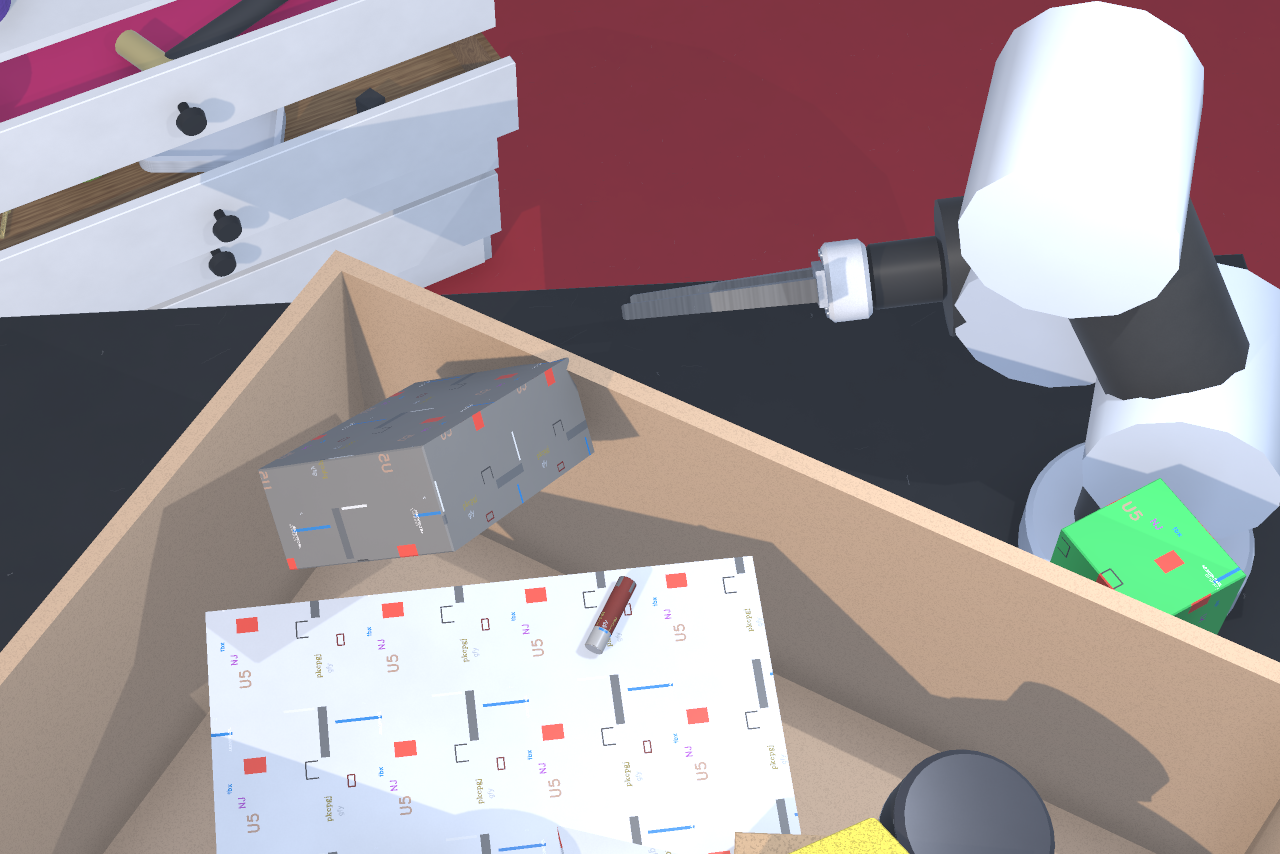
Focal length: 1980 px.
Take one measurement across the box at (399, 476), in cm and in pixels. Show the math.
Physical size ≈ 18.1 cm
Opposite edges: (272, 513), (586, 423)
Size in pixels = √((586 - 272)² + (513 - 423)²) = 327 px
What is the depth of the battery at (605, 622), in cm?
108.7
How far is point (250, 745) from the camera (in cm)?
102.4
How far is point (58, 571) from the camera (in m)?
1.257
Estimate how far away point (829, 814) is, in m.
1.164
